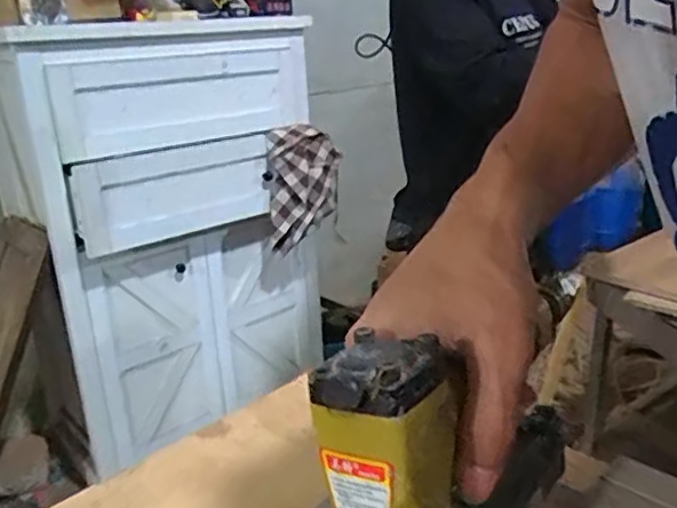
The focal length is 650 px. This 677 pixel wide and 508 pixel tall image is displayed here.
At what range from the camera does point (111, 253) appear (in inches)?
59.30

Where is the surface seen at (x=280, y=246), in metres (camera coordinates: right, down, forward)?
(-0.157, -0.020, 1.771)

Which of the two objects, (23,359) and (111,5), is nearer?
(23,359)

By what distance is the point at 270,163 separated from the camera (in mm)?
1709

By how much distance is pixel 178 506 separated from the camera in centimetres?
42.1

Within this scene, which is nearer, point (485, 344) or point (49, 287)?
point (485, 344)

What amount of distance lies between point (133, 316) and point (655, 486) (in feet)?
4.70

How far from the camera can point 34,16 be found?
135.4cm

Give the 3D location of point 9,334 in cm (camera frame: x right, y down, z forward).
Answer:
(-74.6, 18.3, 147.4)

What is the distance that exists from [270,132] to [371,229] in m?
0.97

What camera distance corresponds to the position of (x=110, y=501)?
0.43 metres

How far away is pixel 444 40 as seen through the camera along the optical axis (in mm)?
1115

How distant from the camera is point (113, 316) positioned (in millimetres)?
1595

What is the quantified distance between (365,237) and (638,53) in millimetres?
2324

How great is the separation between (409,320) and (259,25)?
1601mm

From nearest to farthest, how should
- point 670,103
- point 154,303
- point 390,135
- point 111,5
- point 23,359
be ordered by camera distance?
1. point 670,103
2. point 23,359
3. point 154,303
4. point 111,5
5. point 390,135

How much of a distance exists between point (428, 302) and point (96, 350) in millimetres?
1475

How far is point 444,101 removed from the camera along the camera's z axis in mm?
1153

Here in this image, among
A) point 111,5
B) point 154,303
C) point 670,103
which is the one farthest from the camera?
point 111,5

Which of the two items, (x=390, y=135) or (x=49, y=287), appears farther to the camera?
(x=390, y=135)

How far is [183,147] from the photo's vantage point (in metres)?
1.56

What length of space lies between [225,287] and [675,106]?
1.61 metres

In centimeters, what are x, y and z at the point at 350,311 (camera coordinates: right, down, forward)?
(4.4, 21.3, 239.3)
